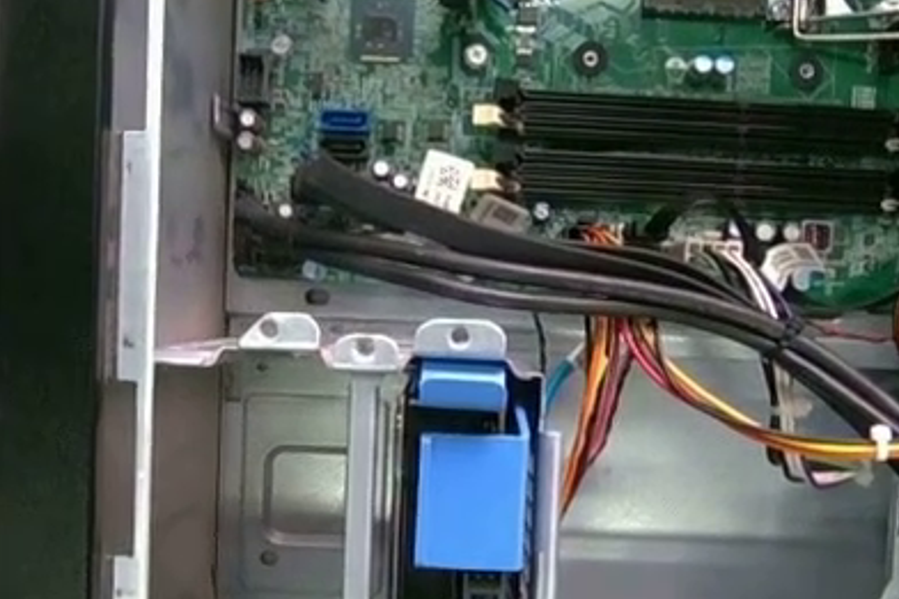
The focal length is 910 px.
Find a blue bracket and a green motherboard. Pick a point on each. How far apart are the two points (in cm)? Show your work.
Blue bracket: pixel (471, 524), depth ≈ 17.5 cm
Green motherboard: pixel (345, 19), depth ≈ 30.8 cm
Gap across the image ≈ 15.3 cm
Depth gap = 30.8 − 17.5 = 13.3 cm
Distance = √(gap across the image² + depth gap²) = √(15.3² + 13.3²) = 20.3 cm
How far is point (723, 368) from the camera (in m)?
0.334
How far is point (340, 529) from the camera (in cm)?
33.1
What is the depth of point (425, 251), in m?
0.244
